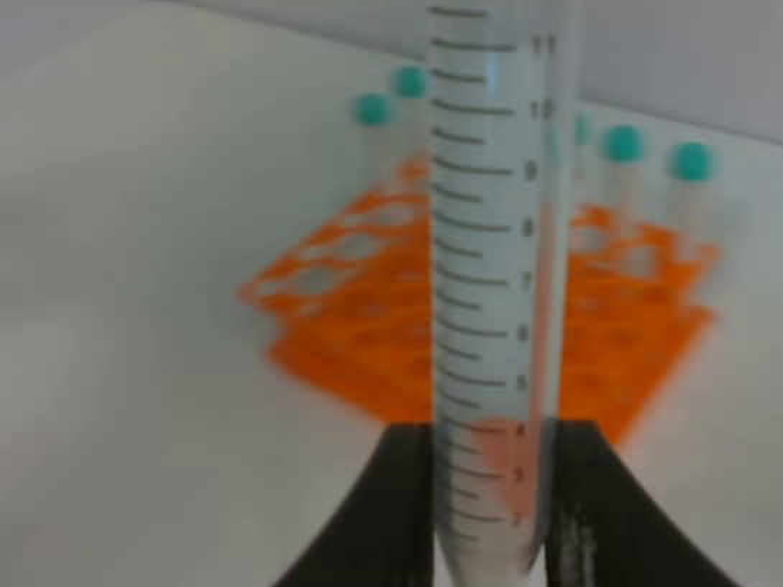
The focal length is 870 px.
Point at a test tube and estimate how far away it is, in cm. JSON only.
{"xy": [691, 162], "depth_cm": 43.0}
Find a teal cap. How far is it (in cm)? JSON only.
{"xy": [371, 109], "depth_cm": 48.7}
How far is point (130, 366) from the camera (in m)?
0.510
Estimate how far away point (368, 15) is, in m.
0.773
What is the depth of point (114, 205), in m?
0.632
